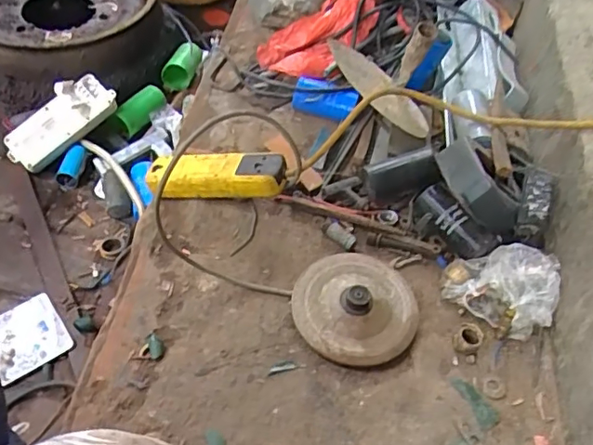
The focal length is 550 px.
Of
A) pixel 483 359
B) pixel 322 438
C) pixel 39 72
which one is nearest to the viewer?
pixel 322 438

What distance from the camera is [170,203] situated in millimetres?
745

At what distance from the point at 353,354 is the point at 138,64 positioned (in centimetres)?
76.2

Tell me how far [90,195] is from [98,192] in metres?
0.015

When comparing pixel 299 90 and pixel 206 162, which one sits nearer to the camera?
pixel 206 162

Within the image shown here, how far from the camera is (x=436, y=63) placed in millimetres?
877

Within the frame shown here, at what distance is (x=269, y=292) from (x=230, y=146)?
0.270m

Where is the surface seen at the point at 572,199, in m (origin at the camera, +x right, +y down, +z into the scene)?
(0.325, -0.027, 0.656)

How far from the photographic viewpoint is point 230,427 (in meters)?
0.554

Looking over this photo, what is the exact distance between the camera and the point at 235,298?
650 millimetres

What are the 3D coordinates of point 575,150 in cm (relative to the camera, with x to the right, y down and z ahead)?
(33.7, -8.6, 67.4)

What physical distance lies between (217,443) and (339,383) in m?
0.144

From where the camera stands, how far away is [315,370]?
604 mm

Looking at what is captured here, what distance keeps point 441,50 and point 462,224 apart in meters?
0.302

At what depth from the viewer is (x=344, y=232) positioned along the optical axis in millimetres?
706

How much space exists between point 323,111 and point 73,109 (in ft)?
1.520

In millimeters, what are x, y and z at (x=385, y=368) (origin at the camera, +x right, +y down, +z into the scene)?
(99, 163, 608)

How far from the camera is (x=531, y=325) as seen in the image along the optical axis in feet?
2.067

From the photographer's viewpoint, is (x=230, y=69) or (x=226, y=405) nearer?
(x=226, y=405)

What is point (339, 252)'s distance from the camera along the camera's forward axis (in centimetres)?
69.2

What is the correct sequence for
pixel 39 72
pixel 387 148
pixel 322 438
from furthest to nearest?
pixel 39 72, pixel 387 148, pixel 322 438

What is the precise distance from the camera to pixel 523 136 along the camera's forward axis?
2.538 ft

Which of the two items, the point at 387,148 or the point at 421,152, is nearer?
the point at 421,152
